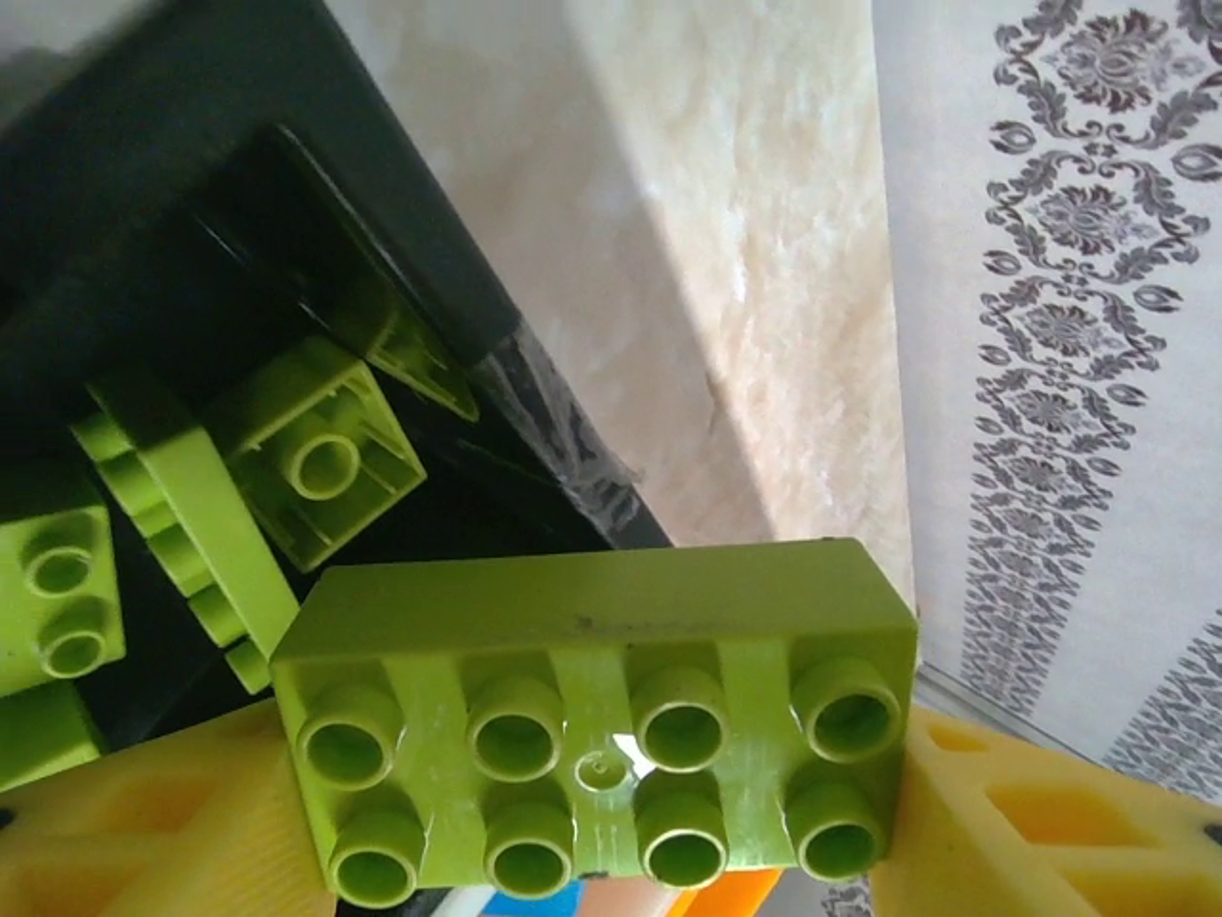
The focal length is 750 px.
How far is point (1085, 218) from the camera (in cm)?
26.2
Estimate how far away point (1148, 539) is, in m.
0.377
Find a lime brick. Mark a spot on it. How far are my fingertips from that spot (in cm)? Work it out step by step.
Where the fingertips would meet: pixel (604, 739), depth ≈ 9.4 cm
Lime brick: pixel (592, 707), depth ≈ 7.5 cm
Forward = object depth − fingertip depth = 7.5 − 9.4 = -1.9 cm
Right of the fingertips ≈ -0.1 cm
Down from the fingertips ≈ -1.0 cm
Straight-line distance = √(forward² + right² + down²) = √((-1.9)² + (-0.1)² + (-1.0)²) = 2.1 cm
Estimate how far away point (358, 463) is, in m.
0.146
